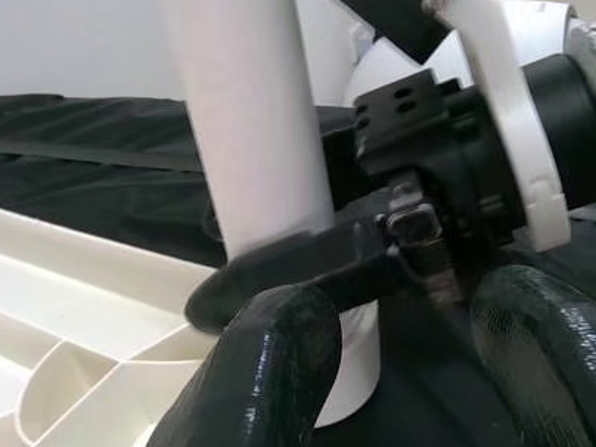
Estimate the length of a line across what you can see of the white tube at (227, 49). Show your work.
Physical size: about 3.3 cm
Endpoints: (177, 60), (298, 34)
Apparent size = sqrt((298 - 177)^2 + (60 - 34)^2) = 124 px
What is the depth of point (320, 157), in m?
0.176
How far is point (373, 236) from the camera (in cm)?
15.7
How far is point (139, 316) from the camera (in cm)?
27.2
